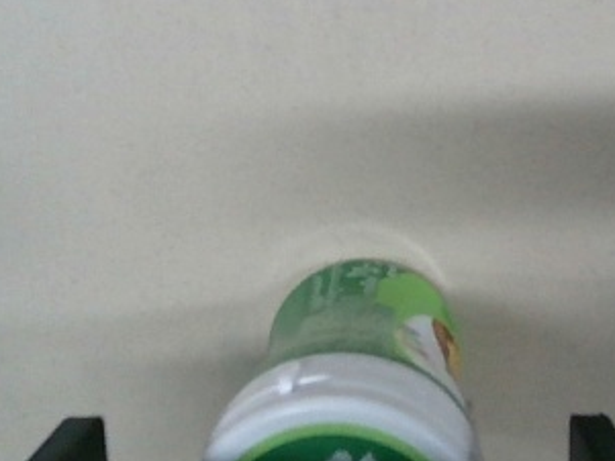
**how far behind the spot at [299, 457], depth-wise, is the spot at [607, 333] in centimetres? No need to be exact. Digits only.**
7

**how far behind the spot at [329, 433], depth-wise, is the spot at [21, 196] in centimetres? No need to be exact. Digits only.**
9

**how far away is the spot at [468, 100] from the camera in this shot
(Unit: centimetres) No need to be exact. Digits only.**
20

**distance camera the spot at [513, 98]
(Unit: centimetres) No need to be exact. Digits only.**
20

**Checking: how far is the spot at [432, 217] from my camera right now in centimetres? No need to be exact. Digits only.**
21

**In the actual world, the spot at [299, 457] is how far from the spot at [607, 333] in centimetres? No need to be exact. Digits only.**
11

